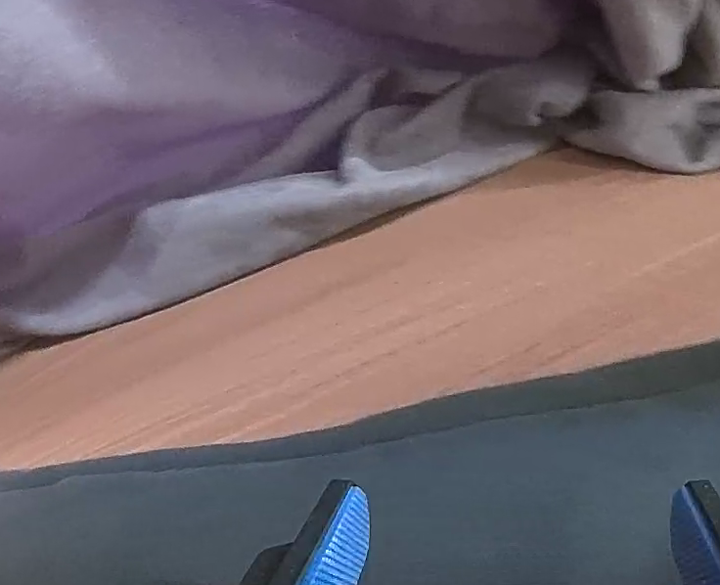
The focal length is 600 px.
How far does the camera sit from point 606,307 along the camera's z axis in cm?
23.4

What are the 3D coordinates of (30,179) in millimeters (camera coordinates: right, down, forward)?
(-162, -55, 260)

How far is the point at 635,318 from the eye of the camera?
22.6 centimetres

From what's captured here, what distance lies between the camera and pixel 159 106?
0.904 ft

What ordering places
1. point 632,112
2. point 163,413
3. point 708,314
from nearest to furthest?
point 708,314 < point 163,413 < point 632,112

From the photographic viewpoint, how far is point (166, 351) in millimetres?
281

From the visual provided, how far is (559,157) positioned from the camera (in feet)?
1.09

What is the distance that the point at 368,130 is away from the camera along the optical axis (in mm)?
329

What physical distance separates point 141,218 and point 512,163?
8.07 inches

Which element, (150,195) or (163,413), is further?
(150,195)

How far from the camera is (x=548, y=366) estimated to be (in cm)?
21.9

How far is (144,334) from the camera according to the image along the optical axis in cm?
29.6

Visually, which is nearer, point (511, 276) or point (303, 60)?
point (511, 276)

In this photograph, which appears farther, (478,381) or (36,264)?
(36,264)

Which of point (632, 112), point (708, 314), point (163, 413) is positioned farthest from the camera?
point (632, 112)

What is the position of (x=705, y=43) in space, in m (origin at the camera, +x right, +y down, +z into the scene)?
(0.174, -0.139, 0.266)

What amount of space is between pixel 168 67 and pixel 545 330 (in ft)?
0.70

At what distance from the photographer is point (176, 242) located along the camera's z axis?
30.1cm

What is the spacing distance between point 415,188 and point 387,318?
0.08 m

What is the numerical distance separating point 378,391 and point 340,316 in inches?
1.93

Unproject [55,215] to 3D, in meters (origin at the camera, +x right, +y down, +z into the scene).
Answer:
(-0.163, -0.042, 0.292)

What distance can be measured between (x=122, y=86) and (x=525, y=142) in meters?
0.22

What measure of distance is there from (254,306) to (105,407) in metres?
0.09
